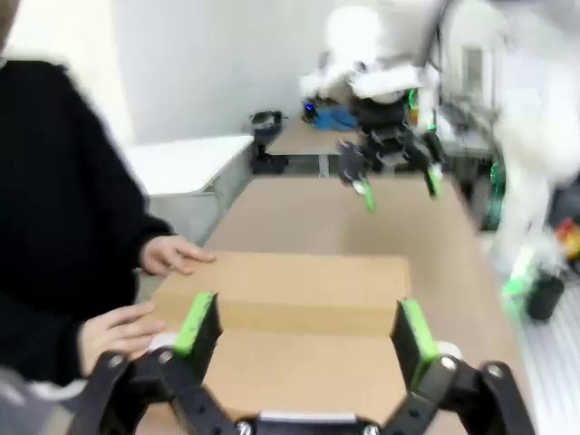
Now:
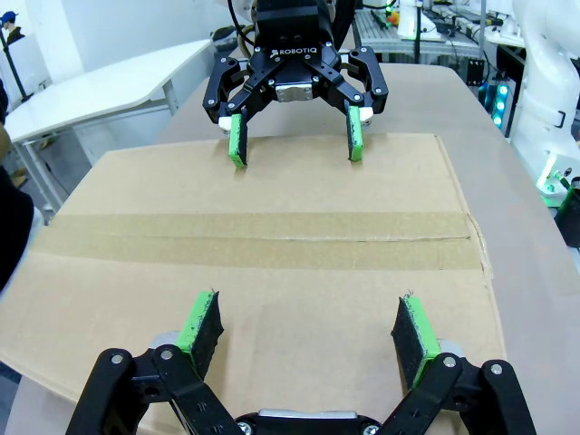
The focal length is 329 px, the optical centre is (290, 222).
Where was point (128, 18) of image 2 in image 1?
[177, 97]
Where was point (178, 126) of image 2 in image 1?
[231, 224]
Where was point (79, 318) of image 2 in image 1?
hidden
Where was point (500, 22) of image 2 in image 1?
hidden
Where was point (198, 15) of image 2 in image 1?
[240, 98]
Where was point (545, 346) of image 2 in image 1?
hidden
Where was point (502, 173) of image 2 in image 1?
[468, 278]
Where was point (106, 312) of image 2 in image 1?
hidden
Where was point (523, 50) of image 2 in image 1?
hidden
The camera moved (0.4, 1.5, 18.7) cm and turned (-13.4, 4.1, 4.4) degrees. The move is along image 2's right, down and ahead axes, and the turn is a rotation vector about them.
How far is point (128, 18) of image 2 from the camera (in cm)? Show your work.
In image 1: (177, 97)
Lens distortion: too large to triangulate
Depth by eye ≈ 164.8 cm
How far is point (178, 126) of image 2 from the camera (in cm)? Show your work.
In image 1: (231, 224)
Lens distortion: too large to triangulate
Depth by eye ≈ 58.0 cm
